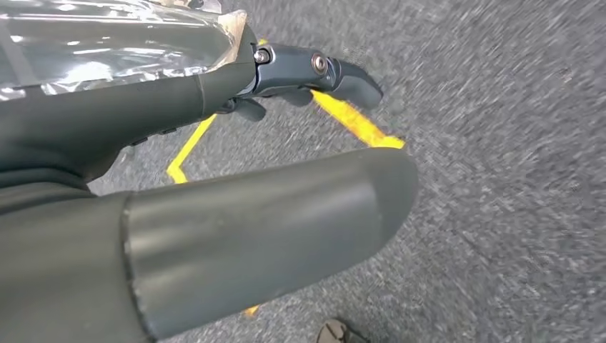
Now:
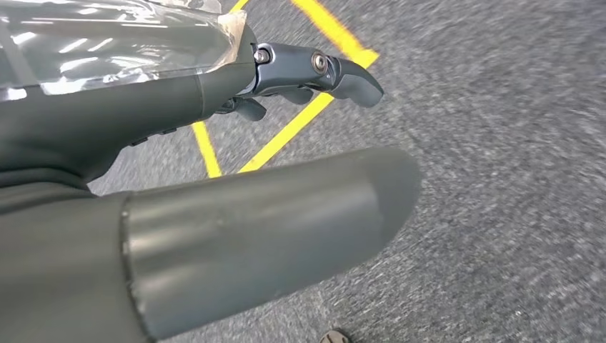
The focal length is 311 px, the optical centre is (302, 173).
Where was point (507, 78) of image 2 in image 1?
[540, 83]
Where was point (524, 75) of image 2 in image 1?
[560, 79]
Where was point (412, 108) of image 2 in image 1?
[435, 112]
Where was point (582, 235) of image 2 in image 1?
out of view
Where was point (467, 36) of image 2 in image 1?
[497, 35]
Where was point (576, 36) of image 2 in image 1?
out of view
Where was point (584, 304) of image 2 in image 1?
out of view
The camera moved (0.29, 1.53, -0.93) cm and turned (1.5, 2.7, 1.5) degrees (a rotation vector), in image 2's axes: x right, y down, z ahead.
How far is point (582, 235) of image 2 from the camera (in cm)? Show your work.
Same point in image 1: out of view, so can't triangulate
Depth by eye ≈ 33.4 cm
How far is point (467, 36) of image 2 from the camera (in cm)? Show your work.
Same point in image 1: (497, 35)
Lens distortion: small
Without the rotation = (497, 35) rotated by (-1.5, -2.7, -1.5) degrees = (472, 44)
Parallax in y = 44 - 36 = 8 px, too small to triangulate
Depth by eye ≈ 41.9 cm
